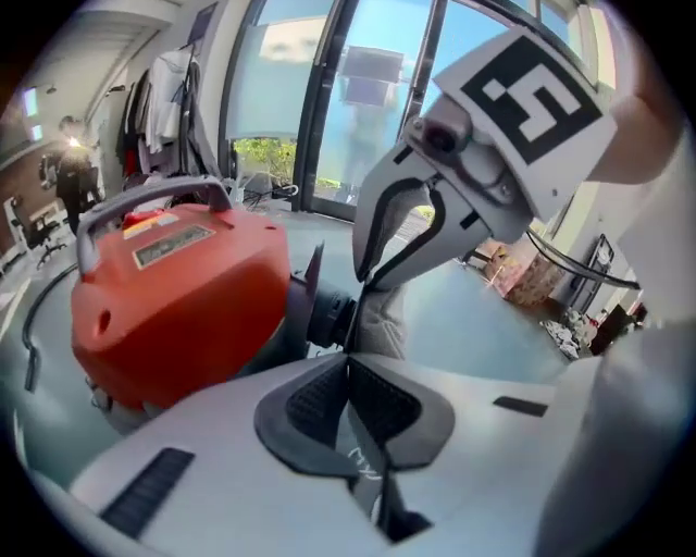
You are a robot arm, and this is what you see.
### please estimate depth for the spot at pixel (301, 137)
around 103.1 cm

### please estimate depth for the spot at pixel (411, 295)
around 82.5 cm

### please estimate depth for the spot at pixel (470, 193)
around 7.6 cm

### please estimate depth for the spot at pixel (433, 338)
around 63.5 cm

